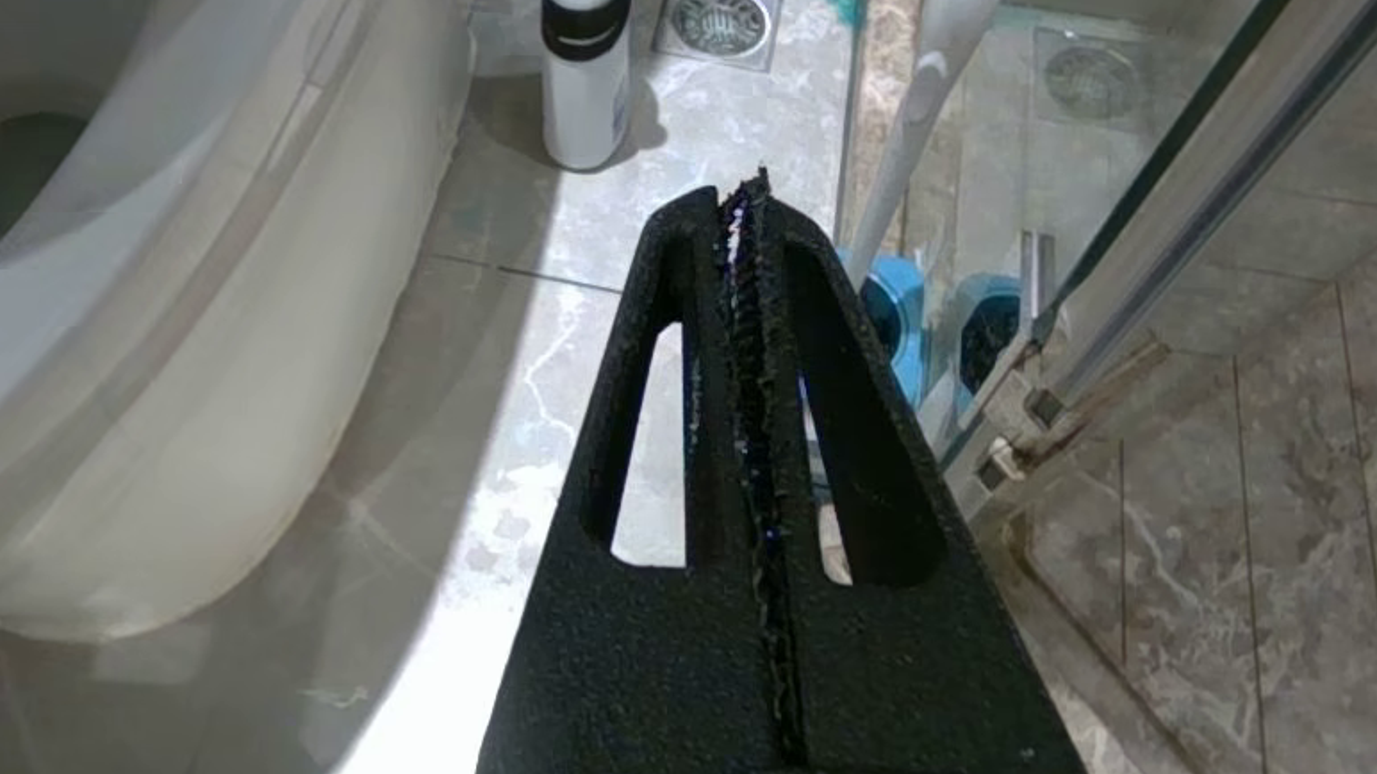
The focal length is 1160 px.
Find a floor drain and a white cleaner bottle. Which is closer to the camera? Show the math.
Floor drain: pixel (725, 18), depth ≈ 99.2 cm
White cleaner bottle: pixel (587, 6), depth ≈ 75.1 cm
Compare the depths: 75.1 < 99.2
Closer: white cleaner bottle
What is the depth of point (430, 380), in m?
0.806
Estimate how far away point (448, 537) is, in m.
0.750
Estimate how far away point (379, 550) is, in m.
0.744
